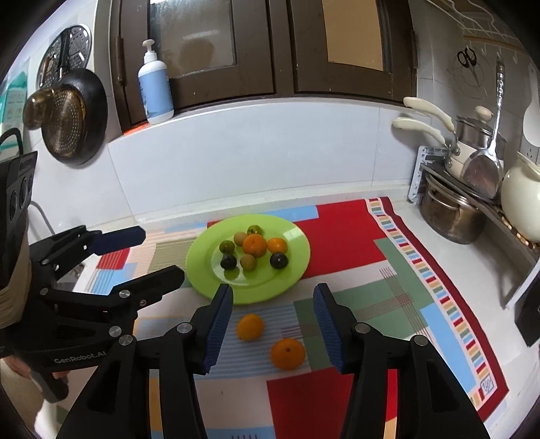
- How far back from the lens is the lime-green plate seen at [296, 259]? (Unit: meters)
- approximately 0.337 m
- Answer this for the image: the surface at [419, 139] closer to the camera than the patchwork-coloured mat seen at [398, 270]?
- no
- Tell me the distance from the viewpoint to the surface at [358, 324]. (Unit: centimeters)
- approximately 7.7 cm
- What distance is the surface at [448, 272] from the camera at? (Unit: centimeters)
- approximately 29.0 cm
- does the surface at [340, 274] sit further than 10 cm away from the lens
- yes
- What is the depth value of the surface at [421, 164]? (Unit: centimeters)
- approximately 39.5 cm
